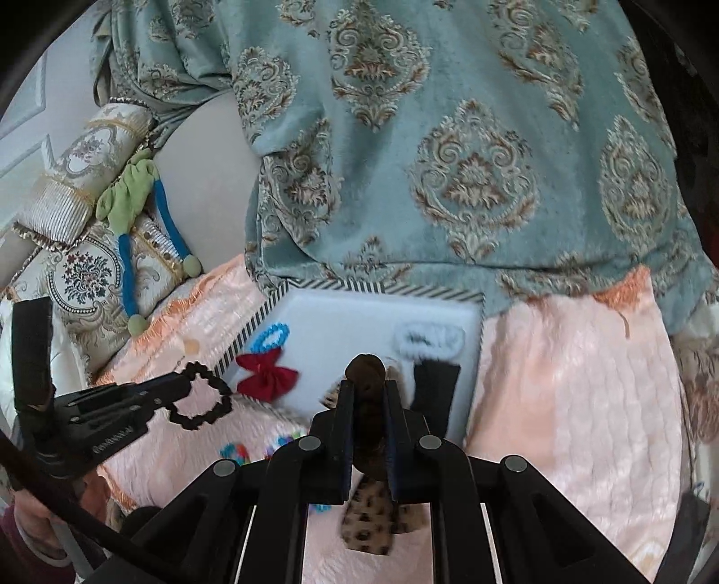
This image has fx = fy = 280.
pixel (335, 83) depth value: 322 mm
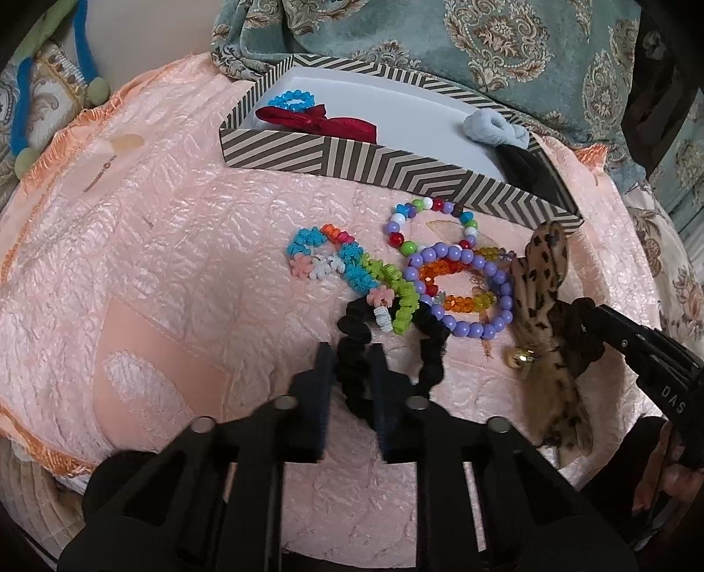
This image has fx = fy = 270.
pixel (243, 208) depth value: 162 mm
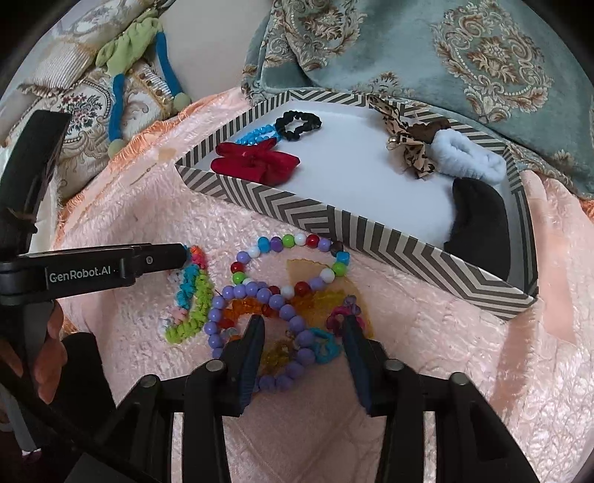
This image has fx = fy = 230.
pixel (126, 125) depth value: 440 mm
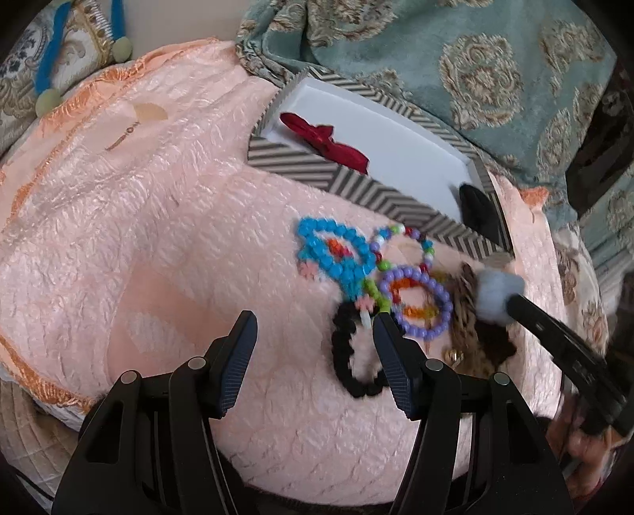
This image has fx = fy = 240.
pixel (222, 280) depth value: 153 mm
